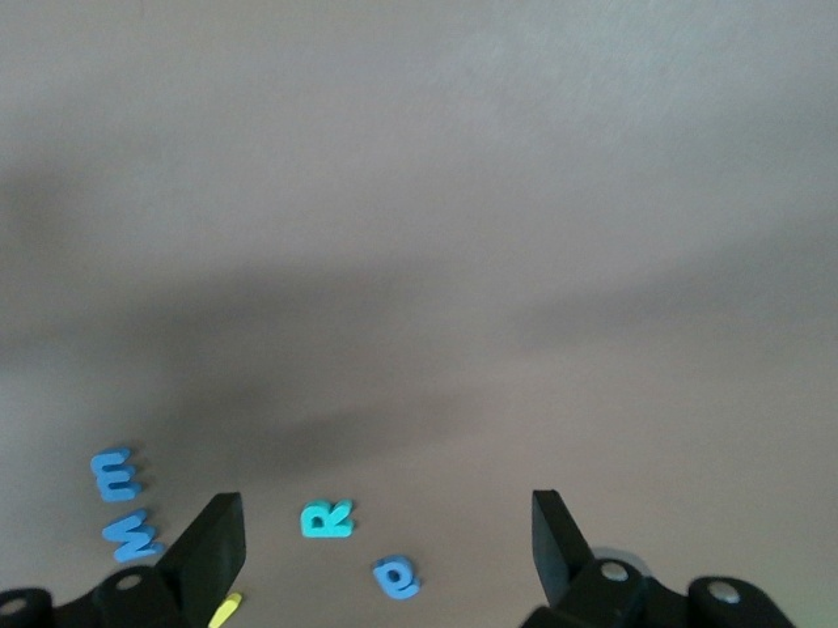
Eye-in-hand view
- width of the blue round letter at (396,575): 2.7 centimeters
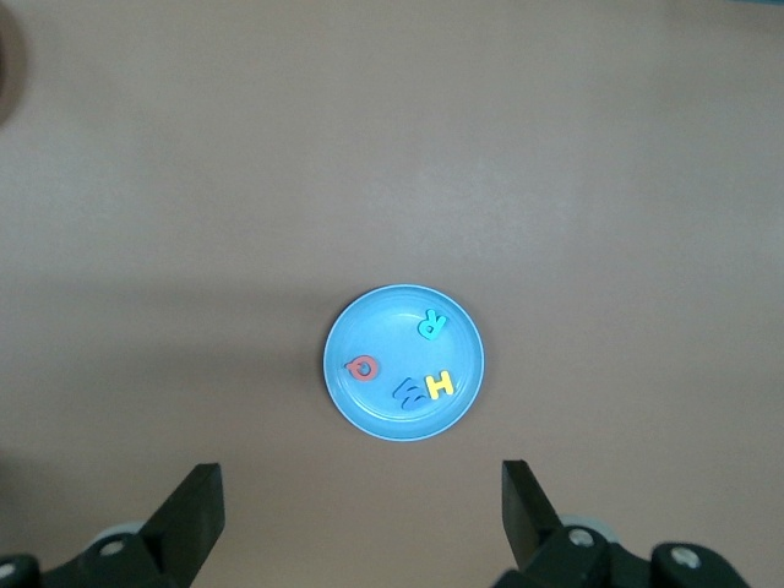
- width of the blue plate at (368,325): 19.8 centimeters
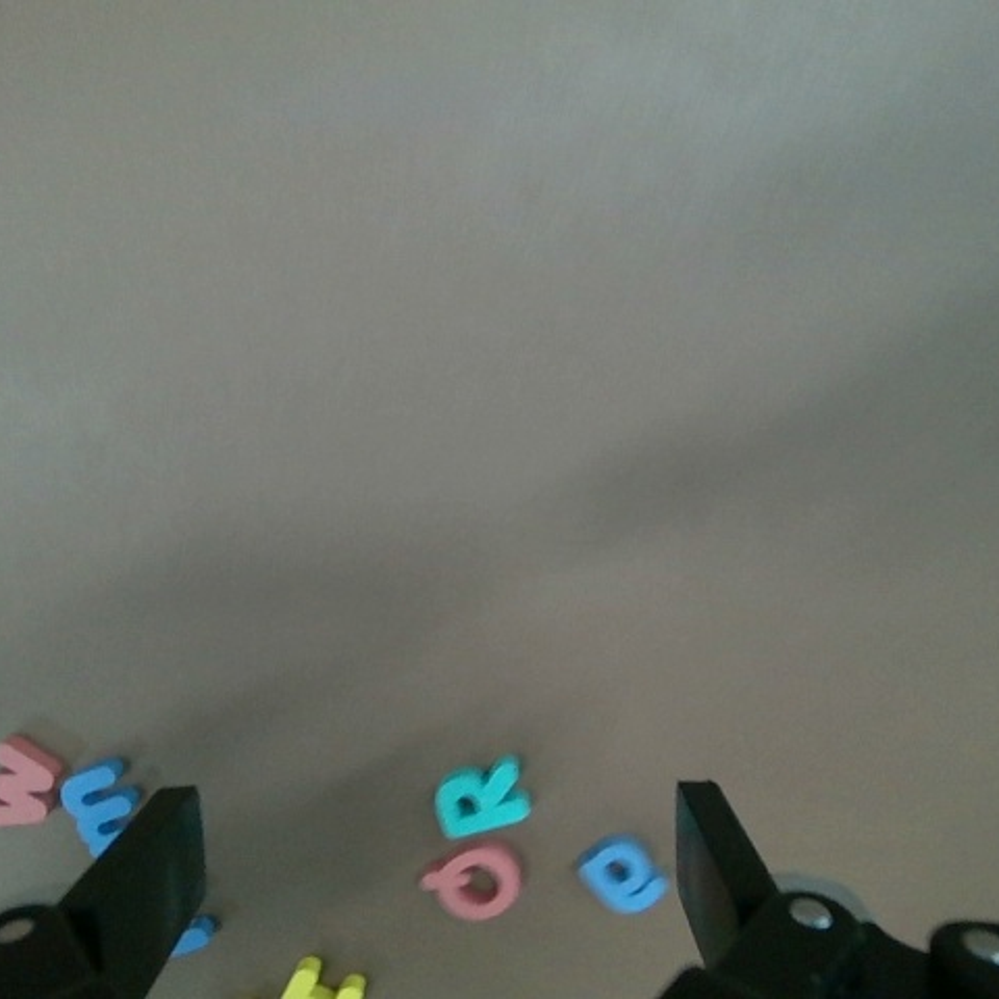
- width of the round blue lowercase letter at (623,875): 2.7 centimeters
